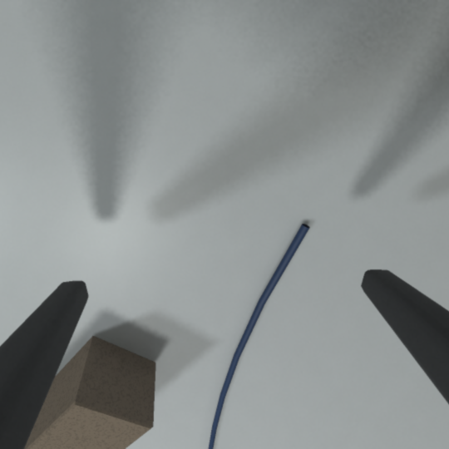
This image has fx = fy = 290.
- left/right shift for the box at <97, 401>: Left: 54mm.
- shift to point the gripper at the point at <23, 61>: Left: 63mm; up: 69mm.
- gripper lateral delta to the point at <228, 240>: Right: 5mm.
